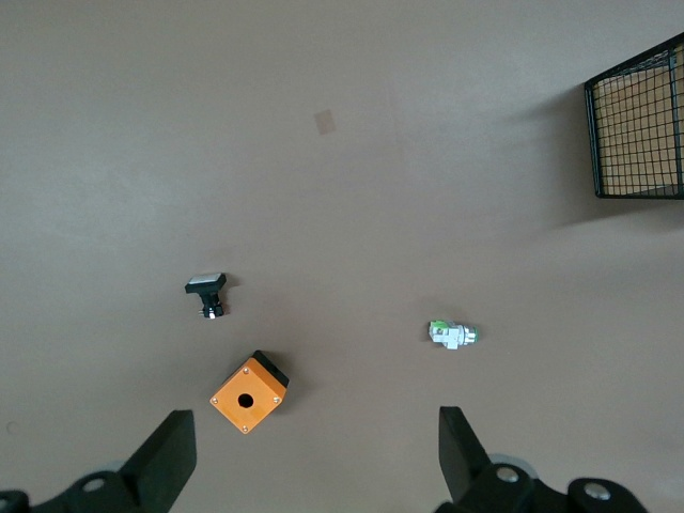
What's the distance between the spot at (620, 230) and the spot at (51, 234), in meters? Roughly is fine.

0.81 m

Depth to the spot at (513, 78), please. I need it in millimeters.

545 mm

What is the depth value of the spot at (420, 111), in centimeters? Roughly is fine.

56 cm

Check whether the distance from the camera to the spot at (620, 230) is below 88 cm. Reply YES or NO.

YES

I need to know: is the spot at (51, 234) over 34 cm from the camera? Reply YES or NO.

YES

